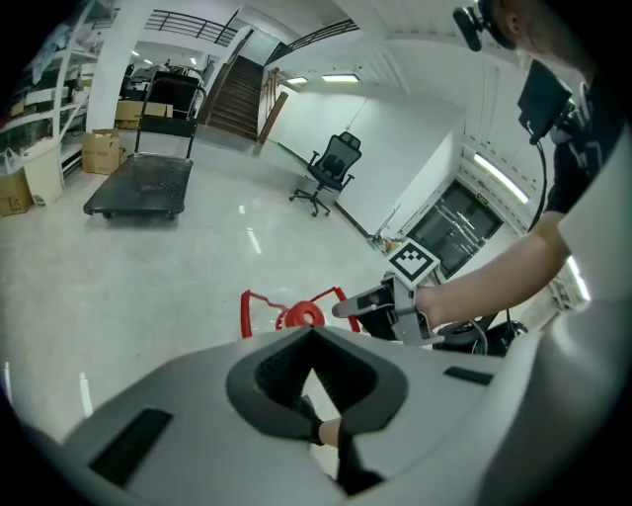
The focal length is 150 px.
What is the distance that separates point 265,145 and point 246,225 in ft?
9.83

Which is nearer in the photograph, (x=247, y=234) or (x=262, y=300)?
(x=262, y=300)

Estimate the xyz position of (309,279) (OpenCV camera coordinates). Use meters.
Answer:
(-0.035, 0.187, 1.075)

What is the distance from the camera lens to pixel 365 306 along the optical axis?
0.22m

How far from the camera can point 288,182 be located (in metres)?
2.15

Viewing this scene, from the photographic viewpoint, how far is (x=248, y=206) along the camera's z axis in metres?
1.33

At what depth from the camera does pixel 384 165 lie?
7.342ft

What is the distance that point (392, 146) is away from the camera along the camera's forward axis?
2092 millimetres

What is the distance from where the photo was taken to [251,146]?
7.125 ft

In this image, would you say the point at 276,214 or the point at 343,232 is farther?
the point at 343,232

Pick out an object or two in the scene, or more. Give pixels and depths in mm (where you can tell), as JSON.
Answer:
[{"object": "office chair", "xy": [332, 171], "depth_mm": 2068}, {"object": "handle", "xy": [246, 314]}, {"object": "cart", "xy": [138, 185]}]

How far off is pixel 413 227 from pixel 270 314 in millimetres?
4945

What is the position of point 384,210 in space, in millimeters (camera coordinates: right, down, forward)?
(1192, -724, 2339)

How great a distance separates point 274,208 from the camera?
1578mm

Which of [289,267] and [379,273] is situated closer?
[289,267]

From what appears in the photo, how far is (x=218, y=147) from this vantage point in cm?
134.1

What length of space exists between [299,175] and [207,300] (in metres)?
2.14

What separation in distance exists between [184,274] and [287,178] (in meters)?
1.96
